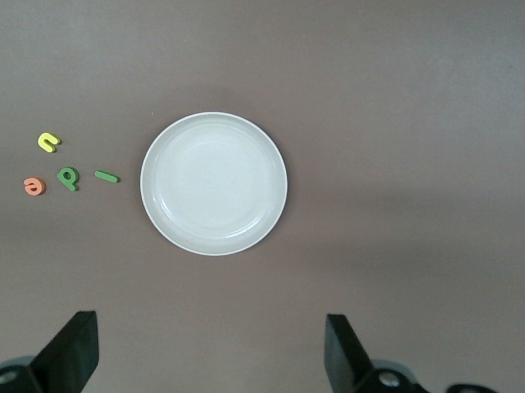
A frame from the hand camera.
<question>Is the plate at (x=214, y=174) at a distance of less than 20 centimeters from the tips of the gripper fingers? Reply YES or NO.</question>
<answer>NO</answer>
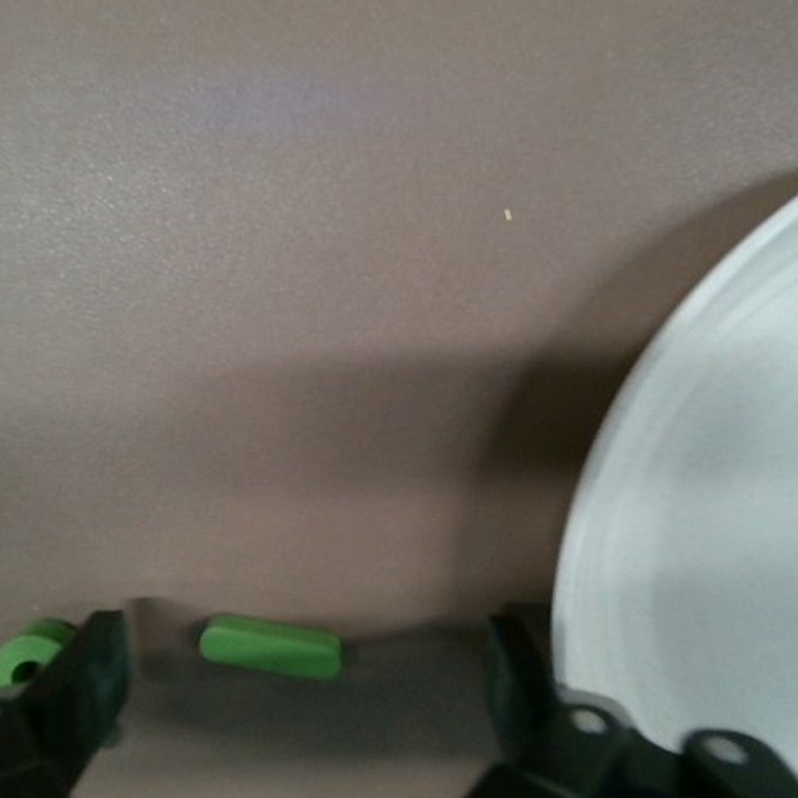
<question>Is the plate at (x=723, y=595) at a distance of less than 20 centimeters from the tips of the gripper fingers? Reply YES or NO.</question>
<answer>YES</answer>
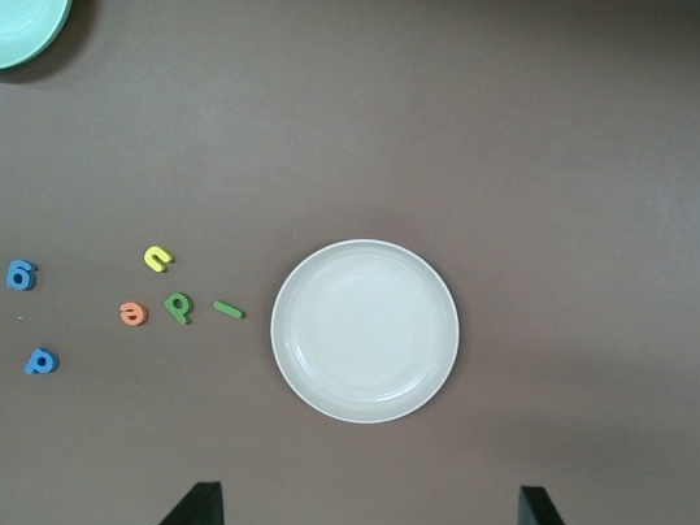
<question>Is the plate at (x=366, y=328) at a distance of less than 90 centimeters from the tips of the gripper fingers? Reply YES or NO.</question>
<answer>YES</answer>
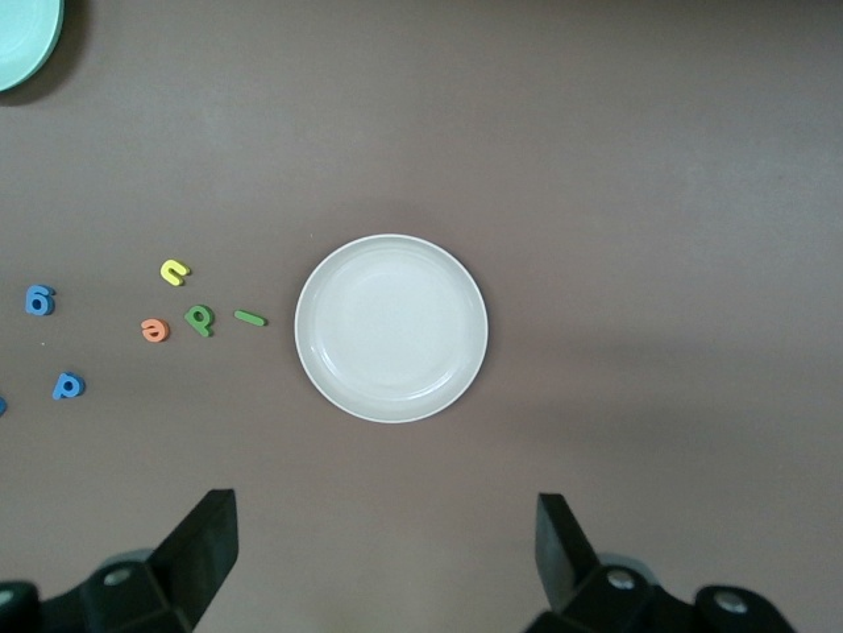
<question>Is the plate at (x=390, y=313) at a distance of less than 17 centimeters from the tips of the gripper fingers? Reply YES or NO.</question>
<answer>NO</answer>
